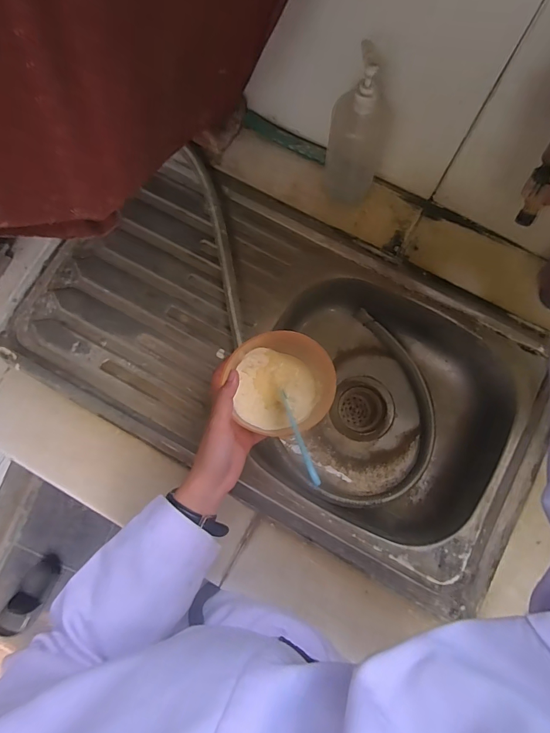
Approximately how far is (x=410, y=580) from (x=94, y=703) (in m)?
0.372

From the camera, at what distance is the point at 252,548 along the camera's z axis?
18.55 inches

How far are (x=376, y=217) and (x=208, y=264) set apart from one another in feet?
0.853

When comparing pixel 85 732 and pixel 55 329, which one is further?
pixel 55 329

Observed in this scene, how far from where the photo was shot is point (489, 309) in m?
0.527

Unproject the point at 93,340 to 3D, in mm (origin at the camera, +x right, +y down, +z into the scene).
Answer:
(-258, -37, 541)

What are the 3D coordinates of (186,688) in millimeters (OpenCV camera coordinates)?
(-52, 189, 215)

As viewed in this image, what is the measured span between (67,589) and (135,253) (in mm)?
433

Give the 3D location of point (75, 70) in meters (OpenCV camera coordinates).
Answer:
(-0.103, -0.153, 0.201)

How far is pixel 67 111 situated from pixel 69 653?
415mm

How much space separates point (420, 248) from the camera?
1.789ft

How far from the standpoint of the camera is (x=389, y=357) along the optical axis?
0.633 m

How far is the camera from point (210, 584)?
479mm

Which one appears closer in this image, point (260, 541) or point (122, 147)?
point (122, 147)

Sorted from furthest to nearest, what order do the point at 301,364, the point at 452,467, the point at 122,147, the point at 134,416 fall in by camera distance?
the point at 452,467
the point at 134,416
the point at 301,364
the point at 122,147

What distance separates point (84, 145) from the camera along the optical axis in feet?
0.766

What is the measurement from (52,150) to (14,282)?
40.5cm

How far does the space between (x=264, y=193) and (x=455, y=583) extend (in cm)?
60.3

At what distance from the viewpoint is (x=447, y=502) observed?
21.16 inches

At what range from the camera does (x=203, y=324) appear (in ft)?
1.779

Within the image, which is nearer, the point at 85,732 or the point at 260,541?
the point at 85,732

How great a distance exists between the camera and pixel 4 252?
556 millimetres

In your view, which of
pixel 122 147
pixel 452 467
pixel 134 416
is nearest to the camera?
pixel 122 147
